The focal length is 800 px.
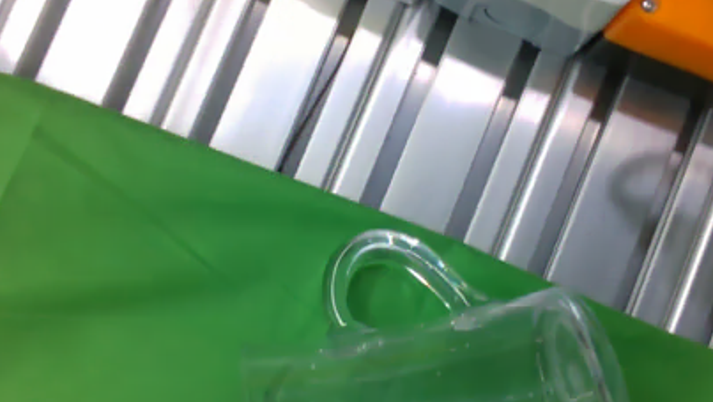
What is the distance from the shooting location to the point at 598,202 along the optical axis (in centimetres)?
34.9

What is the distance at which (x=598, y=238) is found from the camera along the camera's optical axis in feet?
1.14

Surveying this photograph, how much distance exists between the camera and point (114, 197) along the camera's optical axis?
0.34 meters

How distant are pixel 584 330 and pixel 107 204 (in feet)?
0.67

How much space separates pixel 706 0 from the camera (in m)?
0.29

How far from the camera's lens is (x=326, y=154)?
351mm

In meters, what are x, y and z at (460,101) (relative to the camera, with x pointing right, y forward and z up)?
(0.046, 0.353, 0.044)

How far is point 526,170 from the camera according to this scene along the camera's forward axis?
35.1cm

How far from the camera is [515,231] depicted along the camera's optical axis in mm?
348

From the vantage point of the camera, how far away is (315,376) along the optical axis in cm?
33.7

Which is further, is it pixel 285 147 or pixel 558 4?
pixel 285 147

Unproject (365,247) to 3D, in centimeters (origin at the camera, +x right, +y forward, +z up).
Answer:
(0.4, 34.0, -2.0)

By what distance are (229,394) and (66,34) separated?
0.17 metres

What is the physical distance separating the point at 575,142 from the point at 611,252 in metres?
0.05

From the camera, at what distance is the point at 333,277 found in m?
0.34

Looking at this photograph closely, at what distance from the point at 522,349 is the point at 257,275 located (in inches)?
4.57

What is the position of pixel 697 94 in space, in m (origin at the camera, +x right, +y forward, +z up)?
(0.152, 0.354, 0.047)

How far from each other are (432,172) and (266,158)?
0.07 m

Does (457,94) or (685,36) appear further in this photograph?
(457,94)

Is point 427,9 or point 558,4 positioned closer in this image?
point 558,4

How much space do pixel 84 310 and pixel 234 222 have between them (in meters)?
0.07
